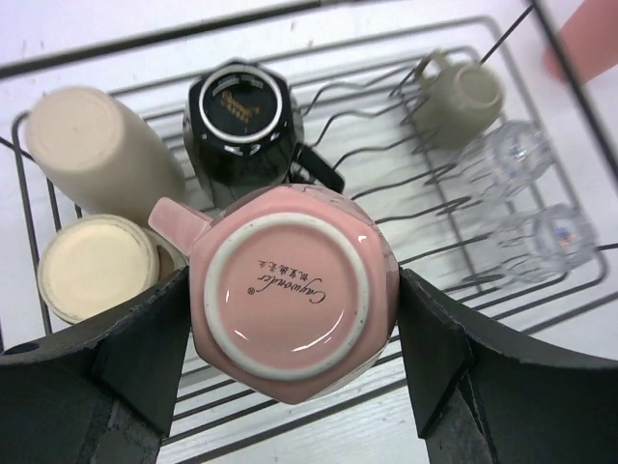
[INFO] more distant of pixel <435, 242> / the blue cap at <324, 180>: no blue cap visible
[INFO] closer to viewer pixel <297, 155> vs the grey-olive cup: pixel <297, 155>
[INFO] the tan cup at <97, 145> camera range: 21 cm
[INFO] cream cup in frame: YES
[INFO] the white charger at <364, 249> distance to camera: not found
